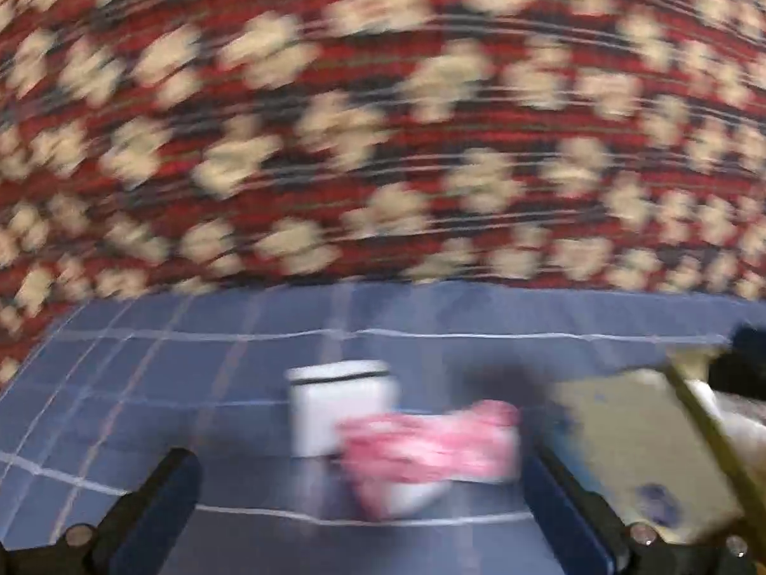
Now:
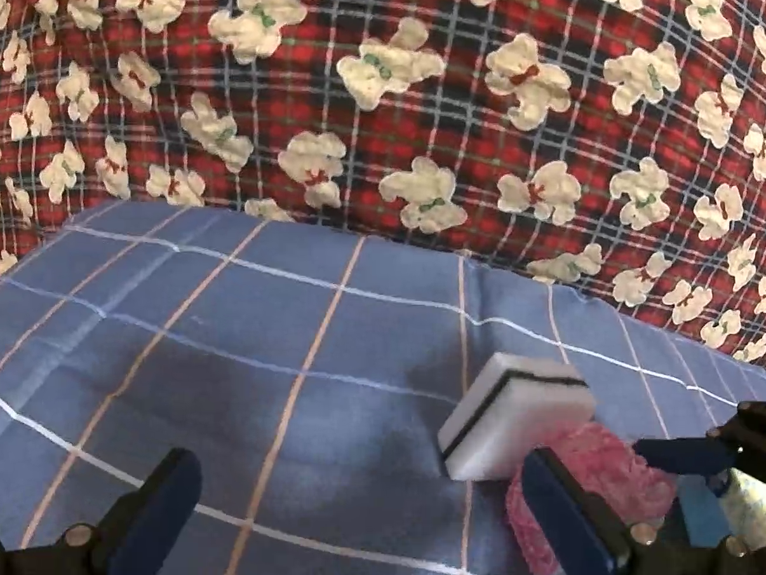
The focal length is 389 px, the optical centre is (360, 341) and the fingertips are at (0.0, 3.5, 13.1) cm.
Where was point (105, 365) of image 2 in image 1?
[93, 426]
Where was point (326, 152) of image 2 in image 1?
[213, 236]
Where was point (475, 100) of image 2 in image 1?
[310, 160]
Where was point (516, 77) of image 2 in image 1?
[331, 130]
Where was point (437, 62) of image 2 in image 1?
[274, 140]
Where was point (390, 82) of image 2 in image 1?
[241, 170]
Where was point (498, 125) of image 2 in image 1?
[331, 174]
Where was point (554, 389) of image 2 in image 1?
[350, 384]
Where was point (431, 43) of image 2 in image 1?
[265, 127]
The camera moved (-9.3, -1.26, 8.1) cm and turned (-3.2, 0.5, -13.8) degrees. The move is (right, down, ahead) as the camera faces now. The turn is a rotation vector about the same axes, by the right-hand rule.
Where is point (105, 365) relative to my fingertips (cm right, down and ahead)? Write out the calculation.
Same point in image 1: (93, 426)
Lens distortion: large, but it mostly cancels out here
Corrected for the turn = (93, 426) rotated by (3.2, -0.5, 13.8) degrees = (80, 338)
Shift in y = 338 − 365 = -27 px
Pixels from centre = 338 − 341 = -3 px
Depth = (focal length × move down − pixels from centre × move ahead) ÷ shift = (389 × (-1.26) − (-3) × 8.1) ÷ (-27) = (-490.14 − (-24.3)) ÷ (-27) = -465.84 ÷ (-27) = 17.3 cm
Right of the camera ≈ -13.5 cm
Down from the camera ≈ 1.3 cm
Offset = (right, down, depth) − fingertips = (-13.5, 1.3, 17.3) − (0.0, 3.5, 13.1) = (-13.5, -2.2, 4.2) cm
Would closing now pinch that exact spot? no
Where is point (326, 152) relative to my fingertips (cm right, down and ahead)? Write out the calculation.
Same point in image 1: (213, 236)
Lens distortion: too large to triangulate
Estimated depth ≈ 28.9 cm
Right of the camera ≈ -2.8 cm
Down from the camera ≈ -15.3 cm
Offset = (right, down, depth) − fingertips = (-2.8, -15.3, 28.9) − (0.0, 3.5, 13.1) = (-2.8, -18.8, 15.8) cm
Would closing now pinch that exact spot? no
